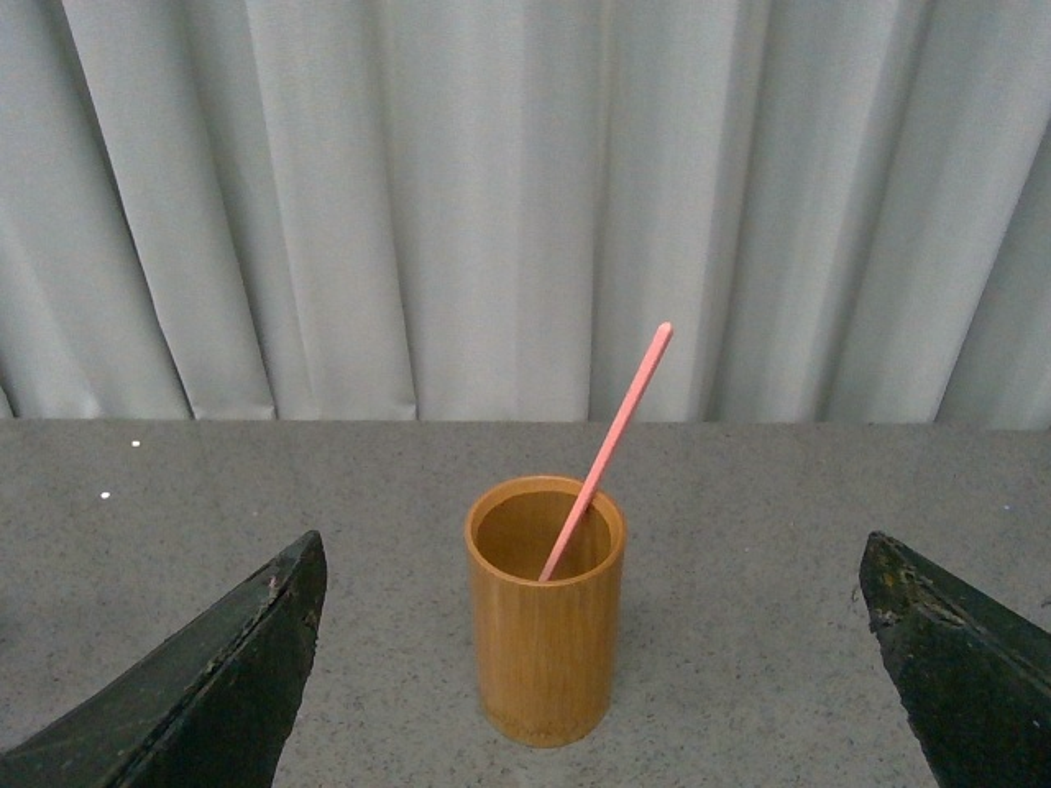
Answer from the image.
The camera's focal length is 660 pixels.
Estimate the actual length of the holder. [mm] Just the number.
147

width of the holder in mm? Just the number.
72

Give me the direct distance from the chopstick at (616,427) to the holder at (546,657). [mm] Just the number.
118

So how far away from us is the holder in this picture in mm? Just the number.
318

